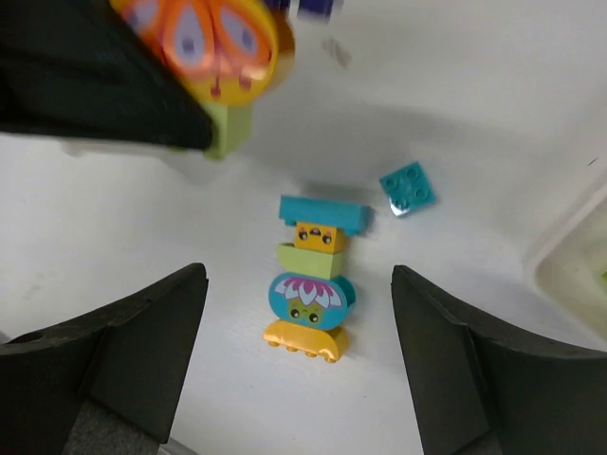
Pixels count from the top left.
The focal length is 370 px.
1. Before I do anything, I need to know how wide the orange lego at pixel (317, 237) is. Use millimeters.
19 mm
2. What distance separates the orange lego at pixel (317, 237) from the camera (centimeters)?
27.8 cm
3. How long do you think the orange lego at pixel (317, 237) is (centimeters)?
3.7 cm
